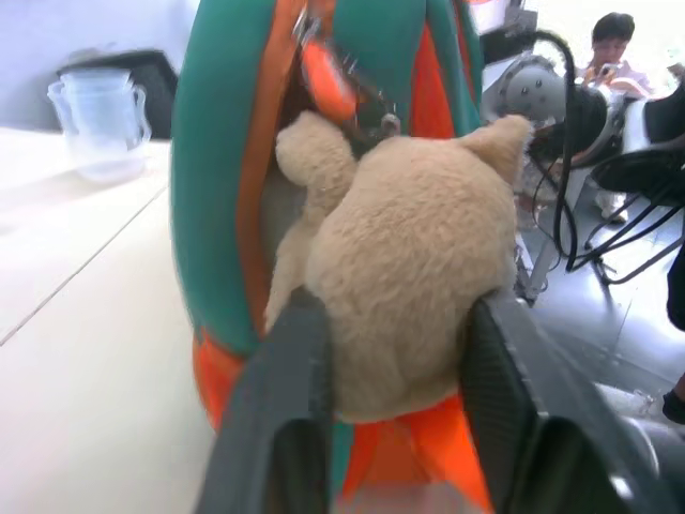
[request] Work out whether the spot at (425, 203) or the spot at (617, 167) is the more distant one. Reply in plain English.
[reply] That would be the spot at (617, 167).
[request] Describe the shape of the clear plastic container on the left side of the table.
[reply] It is roughly cylindrical, like a cup or jug, with handles sticking out at the sides.
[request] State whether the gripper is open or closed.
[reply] The gripper is partly open, with its fingers on either side of a soft object.
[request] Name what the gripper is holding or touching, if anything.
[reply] A tan plush toy
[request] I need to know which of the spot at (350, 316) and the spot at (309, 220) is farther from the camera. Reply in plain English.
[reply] Farther: the spot at (309, 220)
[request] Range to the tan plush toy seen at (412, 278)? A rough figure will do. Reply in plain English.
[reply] 76 millimeters, roughly.
